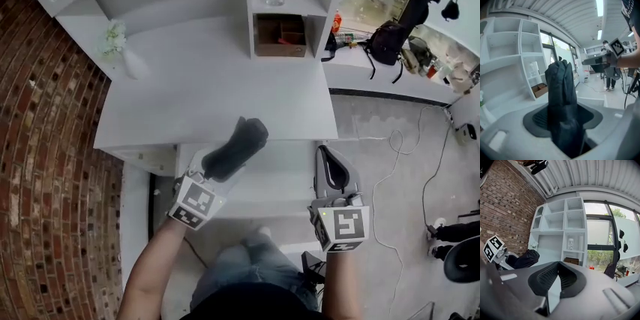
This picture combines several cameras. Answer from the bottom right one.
nearer item, pixel (589, 242) vs the umbrella near (527, 258): umbrella near (527, 258)
closer one (pixel (588, 251), pixel (524, 243)): pixel (524, 243)
viewer distance to pixel (533, 240) (cm): 90.7
direct distance the umbrella near (527, 258)–pixel (584, 219) (cm): 66.5
